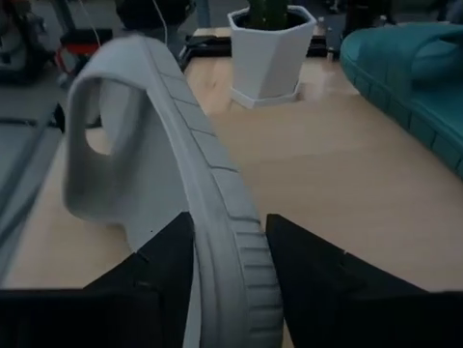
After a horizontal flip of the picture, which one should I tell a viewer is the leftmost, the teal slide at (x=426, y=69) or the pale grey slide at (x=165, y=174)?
the teal slide
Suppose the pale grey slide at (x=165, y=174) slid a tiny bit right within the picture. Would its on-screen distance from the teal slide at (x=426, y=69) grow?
no
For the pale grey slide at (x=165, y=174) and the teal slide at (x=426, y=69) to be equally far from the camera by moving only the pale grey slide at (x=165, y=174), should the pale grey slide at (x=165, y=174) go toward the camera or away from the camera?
away from the camera
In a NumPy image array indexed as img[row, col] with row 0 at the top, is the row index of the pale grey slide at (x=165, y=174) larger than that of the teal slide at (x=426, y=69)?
yes
